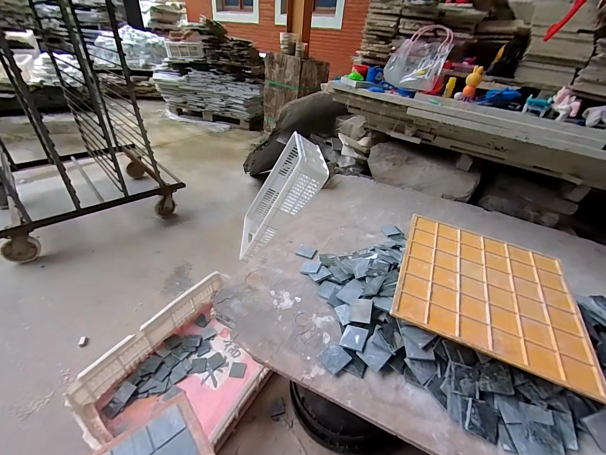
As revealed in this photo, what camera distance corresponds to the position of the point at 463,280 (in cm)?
54.4

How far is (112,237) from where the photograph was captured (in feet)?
5.110

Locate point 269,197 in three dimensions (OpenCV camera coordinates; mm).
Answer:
(-190, -173, 1577)

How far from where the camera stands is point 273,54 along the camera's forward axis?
2.117 meters

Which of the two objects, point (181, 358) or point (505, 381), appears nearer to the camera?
point (505, 381)

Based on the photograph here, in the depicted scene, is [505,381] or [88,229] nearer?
[505,381]

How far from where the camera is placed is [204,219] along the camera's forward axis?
5.575ft

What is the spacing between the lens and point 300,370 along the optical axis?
0.520 meters

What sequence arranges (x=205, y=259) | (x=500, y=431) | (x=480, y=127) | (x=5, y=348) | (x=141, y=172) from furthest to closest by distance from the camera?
(x=141, y=172), (x=205, y=259), (x=5, y=348), (x=480, y=127), (x=500, y=431)

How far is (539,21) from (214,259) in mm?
1525

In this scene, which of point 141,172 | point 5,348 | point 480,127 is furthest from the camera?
point 141,172

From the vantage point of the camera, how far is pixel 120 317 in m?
1.144

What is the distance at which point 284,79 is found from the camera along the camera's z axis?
7.144 feet

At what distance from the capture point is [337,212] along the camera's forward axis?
3.247 ft

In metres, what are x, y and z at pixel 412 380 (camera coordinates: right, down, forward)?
(0.202, 0.283, 0.510)

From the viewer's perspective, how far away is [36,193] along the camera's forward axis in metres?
1.784

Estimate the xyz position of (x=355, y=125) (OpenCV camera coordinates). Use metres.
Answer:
(0.270, -0.523, 1.415)

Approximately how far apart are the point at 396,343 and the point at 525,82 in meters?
0.848

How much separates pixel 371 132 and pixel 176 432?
1.360 metres

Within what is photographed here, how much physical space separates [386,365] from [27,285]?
154.8cm

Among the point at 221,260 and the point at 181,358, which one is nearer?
the point at 181,358

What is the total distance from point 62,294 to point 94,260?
0.728ft

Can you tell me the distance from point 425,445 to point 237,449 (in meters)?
0.615
